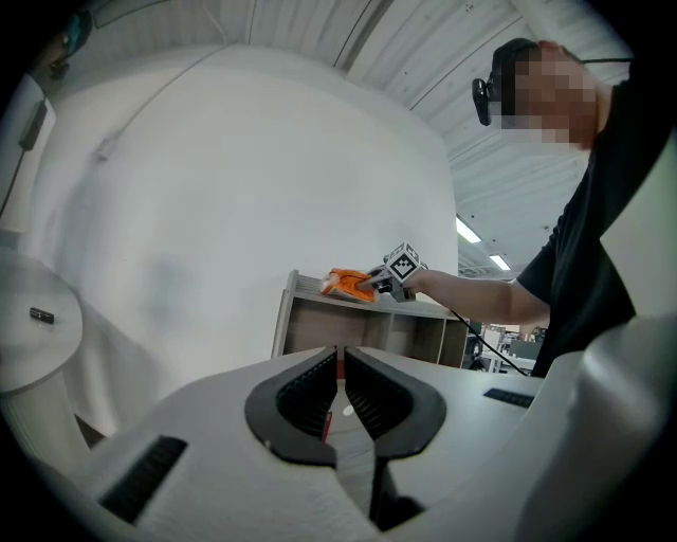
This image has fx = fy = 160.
Estimate, in the real 3D scene, the distance from the pack located at 347,284 to pixel 208,300. (Unit: cm) No need to be exact. Write numbers in words.
Forty-two centimetres
Determine the distance from pixel 307,147 to pixel 381,244. (Unit: cm) No need to be exact. Write numbers in words.
Fifty-one centimetres
Figure out whether pixel 272,373 or pixel 295,257 is nearer the camera.
Pixel 272,373
